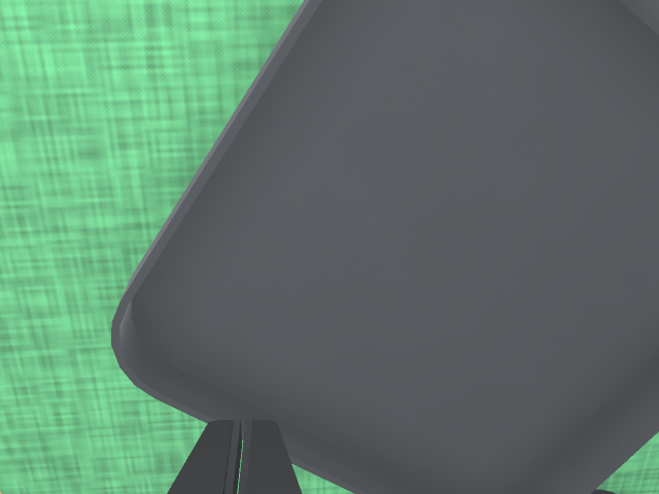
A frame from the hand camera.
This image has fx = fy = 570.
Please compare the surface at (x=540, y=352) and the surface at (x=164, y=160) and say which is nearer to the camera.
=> surface at (x=164, y=160)
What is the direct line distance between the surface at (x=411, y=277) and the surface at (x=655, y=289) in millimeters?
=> 141
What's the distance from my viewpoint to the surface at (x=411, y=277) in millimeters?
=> 314
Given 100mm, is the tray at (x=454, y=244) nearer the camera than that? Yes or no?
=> No.
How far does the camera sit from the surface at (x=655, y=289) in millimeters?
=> 335
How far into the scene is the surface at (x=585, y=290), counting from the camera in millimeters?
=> 330
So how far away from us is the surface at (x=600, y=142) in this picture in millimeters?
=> 296
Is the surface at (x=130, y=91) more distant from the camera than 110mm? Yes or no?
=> Yes.
